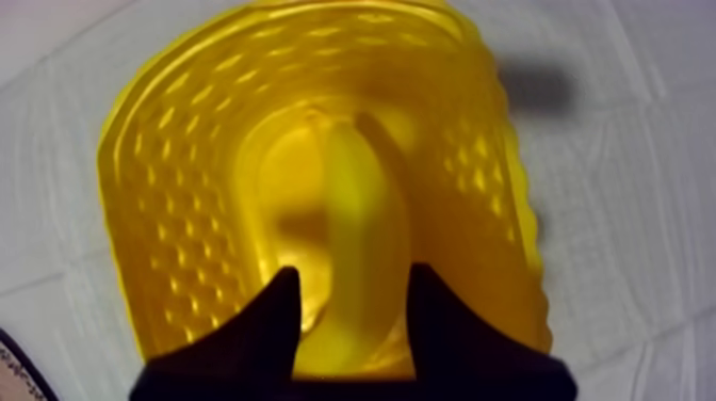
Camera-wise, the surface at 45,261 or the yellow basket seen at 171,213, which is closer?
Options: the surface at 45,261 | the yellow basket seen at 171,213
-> the yellow basket seen at 171,213
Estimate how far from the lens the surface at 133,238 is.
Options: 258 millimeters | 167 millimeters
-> 167 millimeters
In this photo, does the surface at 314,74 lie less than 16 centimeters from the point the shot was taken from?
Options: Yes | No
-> No
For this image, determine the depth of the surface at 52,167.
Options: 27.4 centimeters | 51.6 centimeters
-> 27.4 centimeters
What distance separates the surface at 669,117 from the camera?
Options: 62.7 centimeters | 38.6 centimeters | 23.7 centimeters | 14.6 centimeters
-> 23.7 centimeters
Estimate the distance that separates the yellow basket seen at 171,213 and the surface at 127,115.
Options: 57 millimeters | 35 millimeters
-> 57 millimeters
